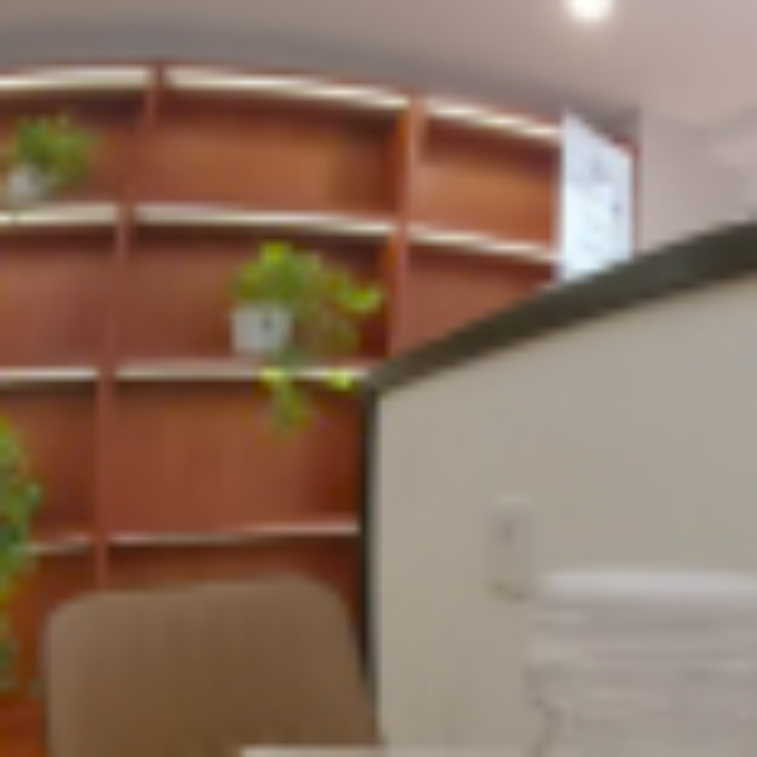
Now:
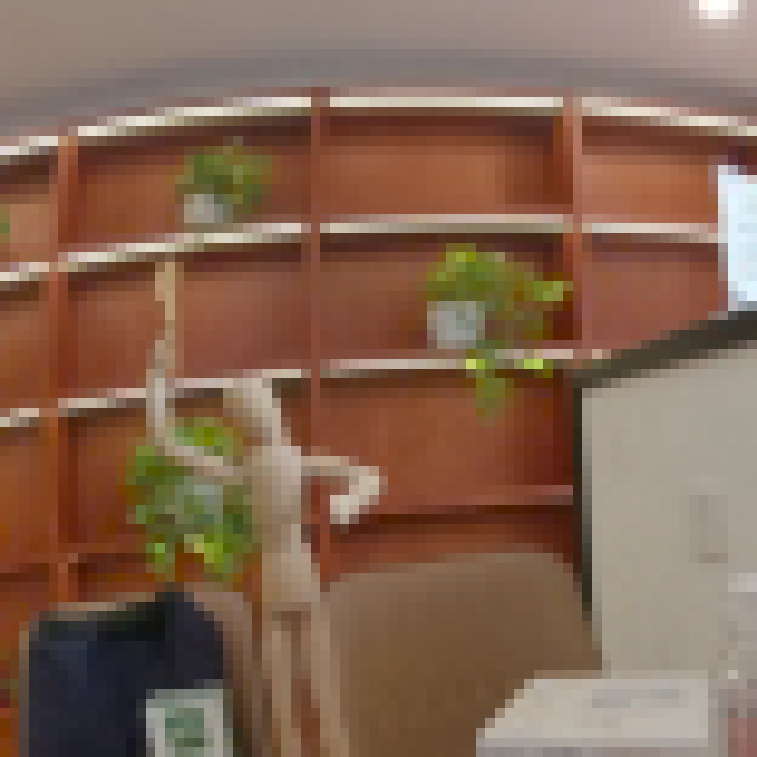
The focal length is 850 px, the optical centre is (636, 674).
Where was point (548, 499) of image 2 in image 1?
[336, 532]
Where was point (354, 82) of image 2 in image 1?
[197, 59]
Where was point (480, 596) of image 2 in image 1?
[232, 630]
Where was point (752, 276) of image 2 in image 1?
[592, 250]
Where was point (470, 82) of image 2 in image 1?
[316, 70]
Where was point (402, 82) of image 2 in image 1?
[247, 65]
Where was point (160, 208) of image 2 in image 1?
out of view
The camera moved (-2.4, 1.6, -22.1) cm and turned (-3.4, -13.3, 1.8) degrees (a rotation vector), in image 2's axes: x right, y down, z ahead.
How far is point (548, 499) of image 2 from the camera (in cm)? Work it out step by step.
In image 1: (336, 532)
Lens distortion: too large to triangulate
Estimated depth ≈ 258.9 cm
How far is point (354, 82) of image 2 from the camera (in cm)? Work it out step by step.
In image 1: (197, 59)
Lens distortion: too large to triangulate
Estimated depth ≈ 201.0 cm
